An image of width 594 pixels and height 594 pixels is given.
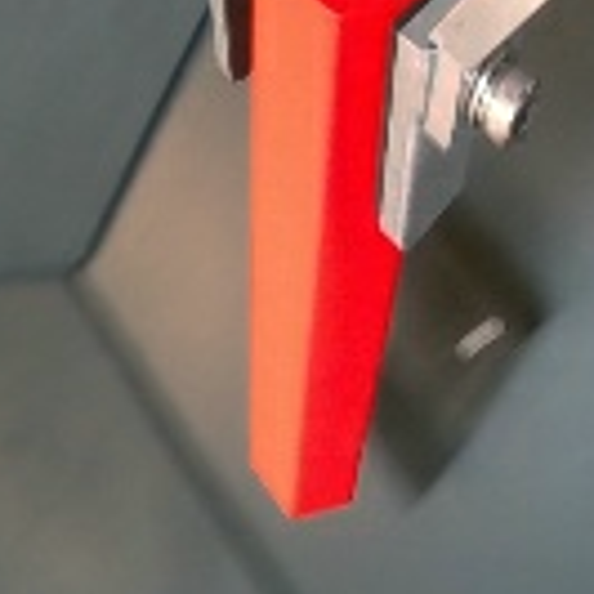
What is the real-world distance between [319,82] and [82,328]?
44.6 centimetres

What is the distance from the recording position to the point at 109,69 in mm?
480

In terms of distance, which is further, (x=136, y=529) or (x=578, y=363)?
(x=136, y=529)

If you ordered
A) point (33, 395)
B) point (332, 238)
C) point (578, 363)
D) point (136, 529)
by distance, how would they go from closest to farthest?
point (332, 238), point (578, 363), point (136, 529), point (33, 395)

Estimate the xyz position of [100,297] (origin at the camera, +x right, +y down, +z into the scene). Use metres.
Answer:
(-0.151, 0.000, 0.538)

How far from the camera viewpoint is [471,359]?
0.399 meters

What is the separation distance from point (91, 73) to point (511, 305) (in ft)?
0.993

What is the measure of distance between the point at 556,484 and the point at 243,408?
20.4cm

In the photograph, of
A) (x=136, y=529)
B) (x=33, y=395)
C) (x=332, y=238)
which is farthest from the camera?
(x=33, y=395)

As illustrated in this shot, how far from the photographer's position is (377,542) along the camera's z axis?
1.448 ft

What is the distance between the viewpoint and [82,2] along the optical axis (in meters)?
0.460

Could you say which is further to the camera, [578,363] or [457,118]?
[578,363]

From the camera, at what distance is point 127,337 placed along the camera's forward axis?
0.528 m

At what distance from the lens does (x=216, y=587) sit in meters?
0.468

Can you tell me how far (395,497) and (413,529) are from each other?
1.7 centimetres

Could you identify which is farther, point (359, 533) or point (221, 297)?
point (221, 297)

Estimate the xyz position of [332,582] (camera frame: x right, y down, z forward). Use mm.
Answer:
(23, 138, 458)

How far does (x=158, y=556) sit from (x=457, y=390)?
217mm

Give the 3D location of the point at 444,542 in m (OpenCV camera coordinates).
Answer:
(0.088, 0.110, 0.421)

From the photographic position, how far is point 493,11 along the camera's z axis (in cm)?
10.4

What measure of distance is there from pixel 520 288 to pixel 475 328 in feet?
0.098

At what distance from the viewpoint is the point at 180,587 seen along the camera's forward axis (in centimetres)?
46.7

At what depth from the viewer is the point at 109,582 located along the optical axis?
465mm
